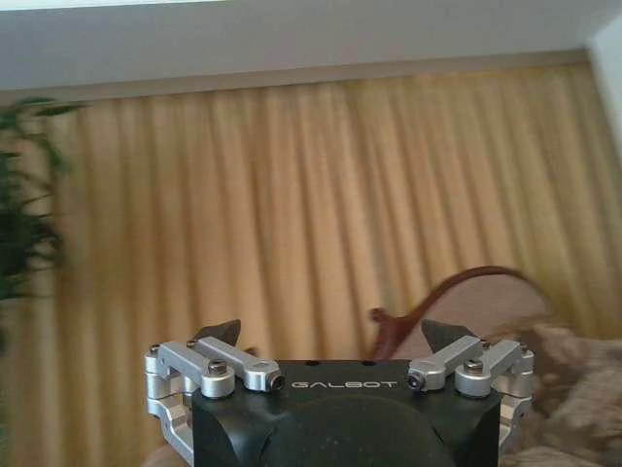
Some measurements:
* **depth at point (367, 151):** 7.7 feet
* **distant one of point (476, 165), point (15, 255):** Point (476, 165)
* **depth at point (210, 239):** 7.1 feet
